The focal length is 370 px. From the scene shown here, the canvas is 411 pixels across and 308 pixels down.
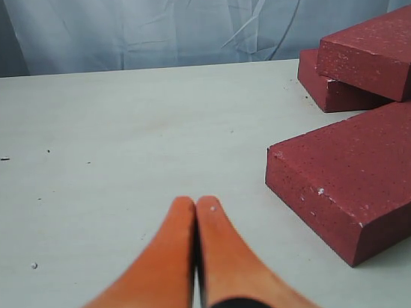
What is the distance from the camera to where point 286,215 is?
0.365m

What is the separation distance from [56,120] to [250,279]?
513mm

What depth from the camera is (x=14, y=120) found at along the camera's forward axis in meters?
0.534

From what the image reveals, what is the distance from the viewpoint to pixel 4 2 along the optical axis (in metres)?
0.622

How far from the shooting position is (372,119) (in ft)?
1.334

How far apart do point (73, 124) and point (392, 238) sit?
414mm

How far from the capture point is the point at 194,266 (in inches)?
3.89

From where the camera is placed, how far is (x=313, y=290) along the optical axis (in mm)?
300

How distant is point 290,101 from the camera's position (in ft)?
1.806

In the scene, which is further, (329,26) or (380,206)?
(329,26)

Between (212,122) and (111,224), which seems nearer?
(111,224)

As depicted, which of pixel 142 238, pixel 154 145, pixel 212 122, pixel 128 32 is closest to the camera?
pixel 142 238

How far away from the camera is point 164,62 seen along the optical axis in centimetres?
70.2

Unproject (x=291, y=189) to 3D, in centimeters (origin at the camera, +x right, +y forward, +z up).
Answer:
(8.1, 35.7, -3.3)

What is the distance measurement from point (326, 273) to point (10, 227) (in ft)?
0.967

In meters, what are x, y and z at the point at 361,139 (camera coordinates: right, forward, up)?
(0.156, 0.376, 0.015)

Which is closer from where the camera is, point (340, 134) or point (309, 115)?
point (340, 134)

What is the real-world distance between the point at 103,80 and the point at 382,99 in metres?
0.443

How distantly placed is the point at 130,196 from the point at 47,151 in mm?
151

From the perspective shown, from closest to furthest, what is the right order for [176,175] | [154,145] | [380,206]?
[380,206] → [176,175] → [154,145]

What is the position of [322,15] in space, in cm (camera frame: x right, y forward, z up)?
(21.2, 66.4, 25.1)

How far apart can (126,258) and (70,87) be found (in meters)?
0.391

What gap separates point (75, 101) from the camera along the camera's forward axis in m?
0.576
